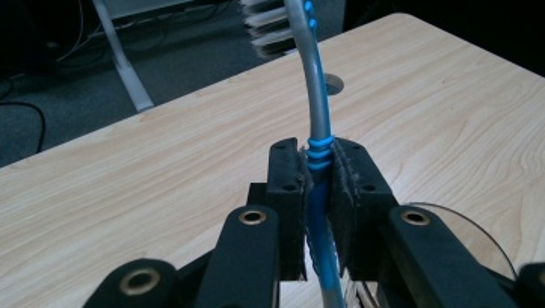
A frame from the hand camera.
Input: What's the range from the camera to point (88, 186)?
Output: 32.6 cm
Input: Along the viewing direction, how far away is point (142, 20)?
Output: 182.9 cm
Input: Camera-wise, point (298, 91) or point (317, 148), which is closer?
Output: point (317, 148)
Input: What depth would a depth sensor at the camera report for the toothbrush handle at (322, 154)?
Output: 9.8 cm
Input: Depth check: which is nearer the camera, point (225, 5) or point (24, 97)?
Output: point (24, 97)
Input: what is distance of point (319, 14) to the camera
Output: 194.4 cm
